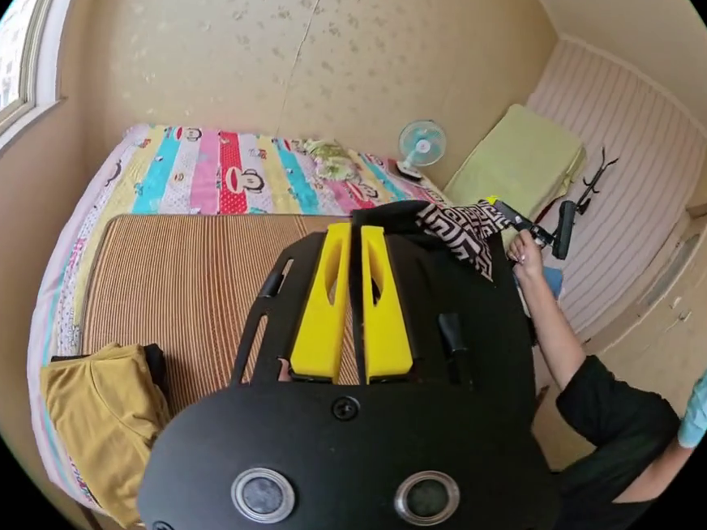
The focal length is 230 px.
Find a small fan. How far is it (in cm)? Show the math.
Pixel: (422, 143)
Edge pixels: (401, 132), (434, 162)
Span in pixels = √((434 - 401)² + (162 - 132)²) = 45 px
Physical span ≈ 37.6 cm
Depth = focal length × physical span / span in pixels = 230 × 37.6 / 45 = 192.2 cm
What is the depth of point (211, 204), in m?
0.875
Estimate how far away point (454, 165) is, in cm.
262.4
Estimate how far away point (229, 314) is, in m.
0.593
